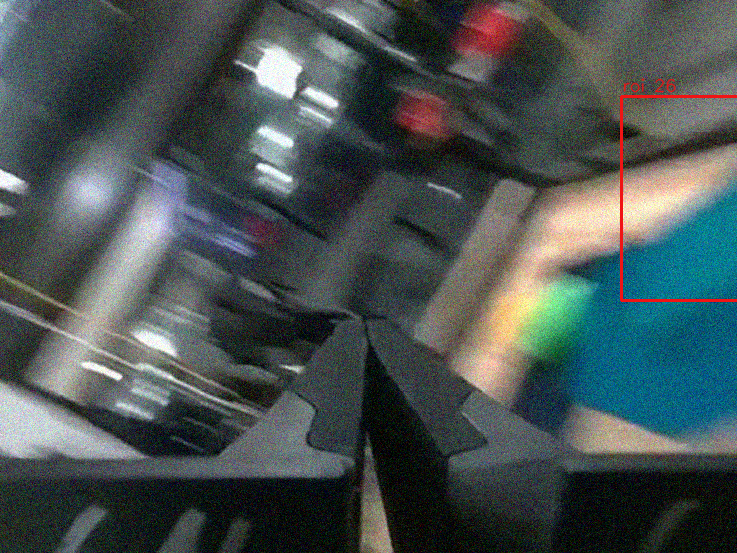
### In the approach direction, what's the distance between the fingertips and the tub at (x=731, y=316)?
0.239 meters

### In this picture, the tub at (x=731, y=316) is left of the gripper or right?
Right

